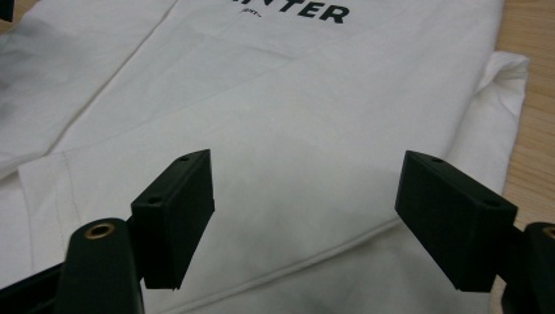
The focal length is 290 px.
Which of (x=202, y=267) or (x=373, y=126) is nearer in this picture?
(x=202, y=267)

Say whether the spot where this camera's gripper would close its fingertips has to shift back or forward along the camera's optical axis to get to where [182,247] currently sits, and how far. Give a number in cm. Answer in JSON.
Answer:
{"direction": "back", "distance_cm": 4.0}

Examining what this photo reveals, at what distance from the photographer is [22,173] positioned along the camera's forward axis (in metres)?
0.154

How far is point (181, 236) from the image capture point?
0.071 metres

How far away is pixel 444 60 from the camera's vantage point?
0.570ft

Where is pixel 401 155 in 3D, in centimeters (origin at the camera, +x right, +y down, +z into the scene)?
(5.9, -0.1, 13.6)

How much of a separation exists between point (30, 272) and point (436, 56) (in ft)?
0.763

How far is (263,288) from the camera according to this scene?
0.351 ft

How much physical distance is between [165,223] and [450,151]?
130mm

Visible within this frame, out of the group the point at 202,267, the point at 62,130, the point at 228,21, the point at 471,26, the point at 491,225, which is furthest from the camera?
the point at 228,21

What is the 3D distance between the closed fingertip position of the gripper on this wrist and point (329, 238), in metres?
0.030

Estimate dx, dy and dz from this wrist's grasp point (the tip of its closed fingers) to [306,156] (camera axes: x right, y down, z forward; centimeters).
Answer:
(0.6, -0.7, 2.9)

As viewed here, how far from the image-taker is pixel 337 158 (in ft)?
0.453

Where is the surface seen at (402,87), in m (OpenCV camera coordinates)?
(0.072, -0.040, 0.163)

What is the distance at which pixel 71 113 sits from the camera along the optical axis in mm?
182

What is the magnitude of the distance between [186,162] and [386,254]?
0.270ft

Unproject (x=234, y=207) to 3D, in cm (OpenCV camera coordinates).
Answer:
(-1.9, 2.3, 12.9)

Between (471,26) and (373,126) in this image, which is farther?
(471,26)

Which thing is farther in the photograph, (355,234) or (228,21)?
(228,21)

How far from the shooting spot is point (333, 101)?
16.2cm

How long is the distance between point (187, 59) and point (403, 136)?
154 millimetres

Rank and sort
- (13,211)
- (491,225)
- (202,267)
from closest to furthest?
(491,225) → (202,267) → (13,211)

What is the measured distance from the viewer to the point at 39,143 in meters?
0.167

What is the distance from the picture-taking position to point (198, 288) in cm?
10.9

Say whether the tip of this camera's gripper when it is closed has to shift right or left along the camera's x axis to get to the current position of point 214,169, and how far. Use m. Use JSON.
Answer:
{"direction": "left", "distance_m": 0.040}

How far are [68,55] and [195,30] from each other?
0.102 m

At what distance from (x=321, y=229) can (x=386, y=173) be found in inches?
1.62
